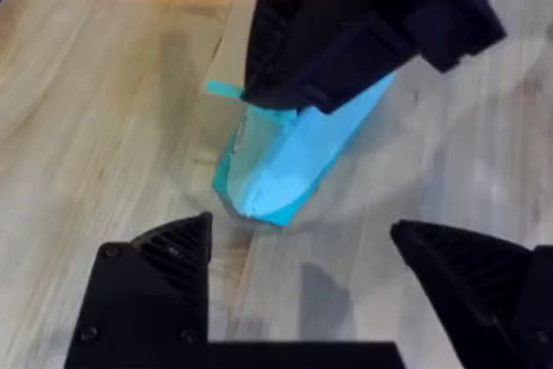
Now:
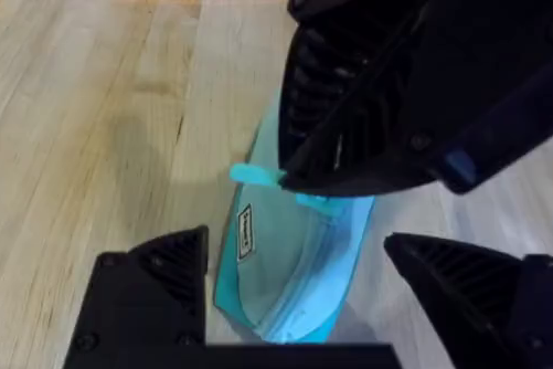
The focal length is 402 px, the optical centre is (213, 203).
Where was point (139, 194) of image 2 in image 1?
[175, 97]
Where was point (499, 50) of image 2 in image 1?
[328, 16]
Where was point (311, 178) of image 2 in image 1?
[256, 86]
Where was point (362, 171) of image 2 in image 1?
[273, 82]
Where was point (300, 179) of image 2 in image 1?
[252, 87]
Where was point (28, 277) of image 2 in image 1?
[90, 144]
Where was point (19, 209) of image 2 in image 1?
[89, 96]
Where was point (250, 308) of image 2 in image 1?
[233, 185]
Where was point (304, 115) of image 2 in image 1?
[263, 44]
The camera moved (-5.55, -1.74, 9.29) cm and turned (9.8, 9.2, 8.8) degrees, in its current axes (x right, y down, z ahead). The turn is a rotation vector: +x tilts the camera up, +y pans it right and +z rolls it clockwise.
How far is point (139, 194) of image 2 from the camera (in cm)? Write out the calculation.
Match in image 1: (175, 97)
Lens distortion: small
Corrected for the turn = (175, 97) rotated by (-9.8, -9.2, -8.8) degrees = (100, 178)
Disparity in x = 100 - 139 = -39 px
Pixels from centre = 100 - 213 = -113 px
Depth = (focal length * move right - pixels from centre * move ahead) / disparity = (402 * (-5.55) - (-113) * 9.29) / (-39) = (-2231.1 - (-1049.77)) / (-39) = -1181.33 / (-39) = 30.3 cm
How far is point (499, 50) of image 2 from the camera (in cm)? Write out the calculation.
Match in image 1: (328, 16)
Lens distortion: small
Corrected for the turn = (328, 16) rotated by (-9.8, -9.2, -8.8) degrees = (234, 89)
Disparity in x = 234 - 499 = -265 px
Pixels from centre = 234 - 213 = 21 px
Depth = (focal length * move right - pixels from centre * move ahead) / disparity = (402 * (-5.55) - 21 * 9.29) / (-265) = (-2231.1 - 195.09) / (-265) = -2426.19 / (-265) = 9.2 cm
